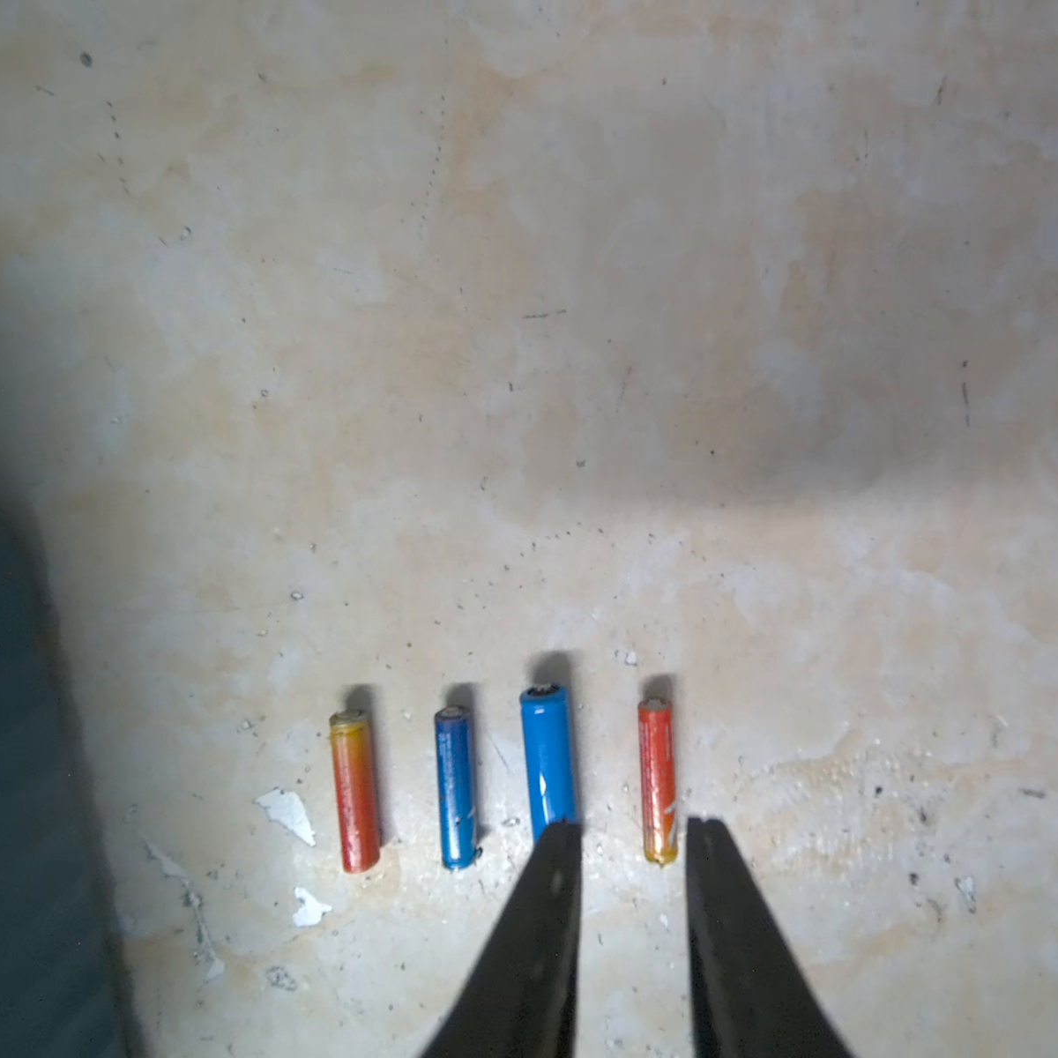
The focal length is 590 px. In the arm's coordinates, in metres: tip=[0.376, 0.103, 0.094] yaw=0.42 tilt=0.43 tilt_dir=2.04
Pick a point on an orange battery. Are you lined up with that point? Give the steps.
Orange battery: at (659, 779)
Where the gripper would land: (614, 691)
Error right in the image ≈ 0.013 m
Error up in the image ≈ -0.021 m
Image right, in the arm's axes = (cos(yaw), sin(yaw)) = (cos(0.42), sin(0.42)) = (0.913, 0.408)
Image up, in the arm's axes = (-sin(yaw), cos(yaw)) = (-0.408, 0.913)
Move = error right × image right + error up × image up = 0.013 × (0.913, 0.408) + (-0.021) × (-0.408, 0.913) = (0.020, -0.014) m
New position = tip + move = (0.376, 0.103) + (0.020, -0.014) = (0.396, 0.089) m
Length of the move = √(0.020² + (-0.014)²) = 0.024 m
Lined up (within 0.02 m)? 0.024 ≥ 0.02, so no
